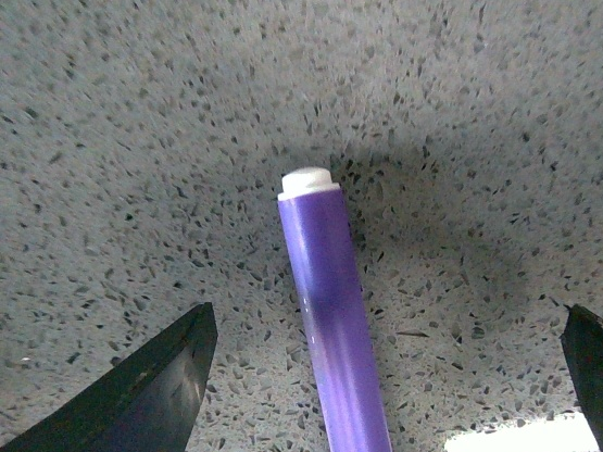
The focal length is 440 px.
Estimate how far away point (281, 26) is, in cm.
10.8
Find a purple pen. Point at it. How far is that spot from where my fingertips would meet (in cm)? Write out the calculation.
Where the fingertips would meet: at (385, 322), depth ≈ 10.2 cm
Purple pen: at (310, 202), depth ≈ 9.9 cm
Ahead = object depth - fingertip depth = 9.9 - 10.2 = -0.3 cm
Right of the fingertips ≈ -1.7 cm
Down from the fingertips ≈ -2.8 cm
Straight-line distance = sqrt(ahead^2 + right^2 + down^2) = sqrt((-0.3)^2 + (-1.7)^2 + (-2.8)^2) = 3.3 cm
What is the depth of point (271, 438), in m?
0.11
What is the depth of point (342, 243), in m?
0.10
